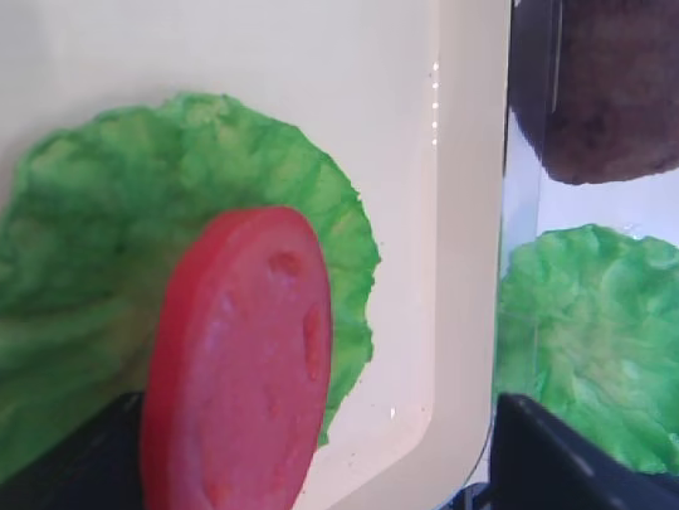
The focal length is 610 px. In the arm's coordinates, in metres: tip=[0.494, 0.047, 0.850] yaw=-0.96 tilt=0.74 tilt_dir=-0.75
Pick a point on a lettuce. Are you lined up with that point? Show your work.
Lettuce: at (83, 290)
Going straight down, the gripper lands at: (281, 394)
Offset right in the image ≈ -0.027 m
Offset up in the image ≈ 0.021 m
Image right, in the arm's axes = (cos(yaw), sin(yaw)) = (cos(-0.96), sin(-0.96)) = (0.574, -0.819)
Image up, in the arm's axes = (-sin(yaw), cos(yaw)) = (0.819, 0.574)
Move = offset right × image right + offset up × image up = -0.027 × (0.574, -0.819) + 0.021 × (0.819, 0.574) = (0.002, 0.034) m
New position = tip + move = (0.494, 0.047) + (0.002, 0.034) = (0.496, 0.081) m
Distance to move = √(0.002² + 0.034²) = 0.034 m
Lined up (within 0.02 m)? 0.034 ≥ 0.02, so no
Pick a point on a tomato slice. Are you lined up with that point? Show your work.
Tomato slice: at (239, 379)
Going straight down, the gripper lands at: (281, 394)
Offset right in the image ≈ -0.014 m
Offset up in the image ≈ 0.010 m
Image right, in the arm's axes = (cos(yaw), sin(yaw)) = (cos(-0.96), sin(-0.96)) = (0.574, -0.819)
Image up, in the arm's axes = (-sin(yaw), cos(yaw)) = (0.819, 0.574)
Move = offset right × image right + offset up × image up = -0.014 × (0.574, -0.819) + 0.010 × (0.819, 0.574) = (0.000, 0.017) m
New position = tip + move = (0.494, 0.047) + (0.000, 0.017) = (0.494, 0.064) m
Distance to move = √(0.000² + 0.017²) = 0.017 m
Lined up (within 0.02 m)? 0.017 < 0.02, so yes
